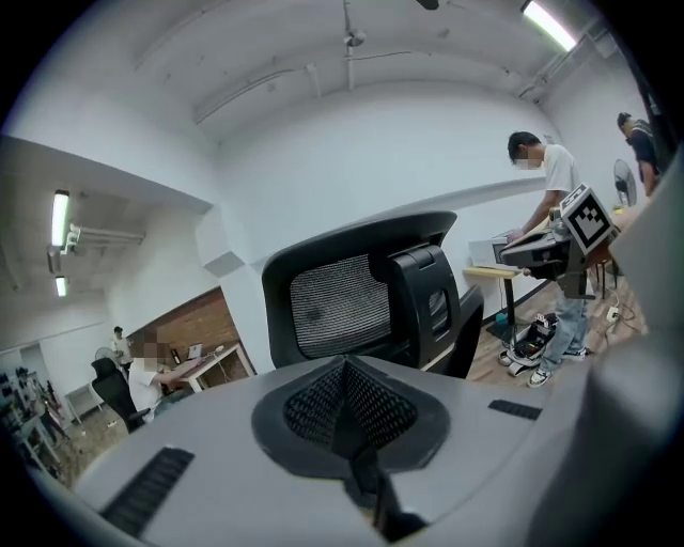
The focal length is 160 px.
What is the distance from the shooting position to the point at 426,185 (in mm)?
1312

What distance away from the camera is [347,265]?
0.17 metres

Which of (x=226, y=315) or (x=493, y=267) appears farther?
(x=226, y=315)

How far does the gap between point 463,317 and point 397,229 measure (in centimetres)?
21.1

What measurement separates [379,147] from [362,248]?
1714 millimetres

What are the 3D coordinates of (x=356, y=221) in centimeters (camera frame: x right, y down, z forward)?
(11.9, -46.4, 138.0)

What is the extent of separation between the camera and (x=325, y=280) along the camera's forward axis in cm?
17.2

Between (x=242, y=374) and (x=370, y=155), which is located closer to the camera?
(x=370, y=155)

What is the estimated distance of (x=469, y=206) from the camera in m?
1.38

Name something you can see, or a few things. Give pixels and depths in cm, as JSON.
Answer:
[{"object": "chair", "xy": [352, 299], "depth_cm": 18.4}]

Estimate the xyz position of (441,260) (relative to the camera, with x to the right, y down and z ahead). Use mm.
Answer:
(96, -14, 142)

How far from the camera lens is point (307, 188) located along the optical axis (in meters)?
1.39

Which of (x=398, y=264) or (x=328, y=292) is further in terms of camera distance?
(x=328, y=292)

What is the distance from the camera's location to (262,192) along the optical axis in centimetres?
141.5

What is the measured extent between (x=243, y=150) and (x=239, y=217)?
0.84m

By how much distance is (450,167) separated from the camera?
1.27m

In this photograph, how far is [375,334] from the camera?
0.20 meters

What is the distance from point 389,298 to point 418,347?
67 mm
